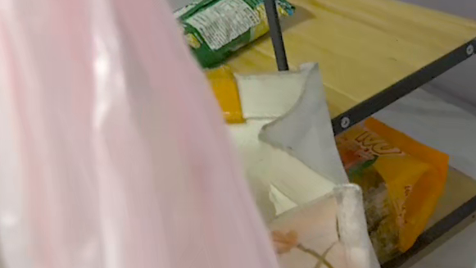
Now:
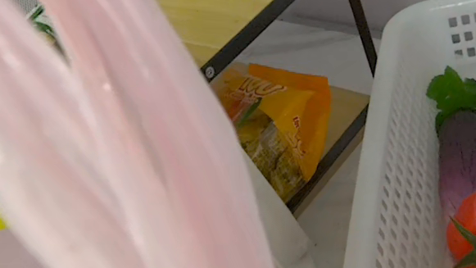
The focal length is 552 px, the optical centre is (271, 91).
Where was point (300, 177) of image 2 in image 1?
[396, 245]
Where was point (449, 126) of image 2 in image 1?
out of view
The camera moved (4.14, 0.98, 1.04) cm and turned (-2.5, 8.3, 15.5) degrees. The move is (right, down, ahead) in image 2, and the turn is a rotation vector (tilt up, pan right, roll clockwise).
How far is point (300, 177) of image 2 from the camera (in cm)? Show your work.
Match in image 1: (396, 245)
Lens distortion: small, but non-square pixels can throw off triangulation
Depth ≈ 49.5 cm
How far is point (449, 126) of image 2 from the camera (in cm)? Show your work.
Match in image 1: out of view, so can't triangulate
Depth ≈ 44.3 cm
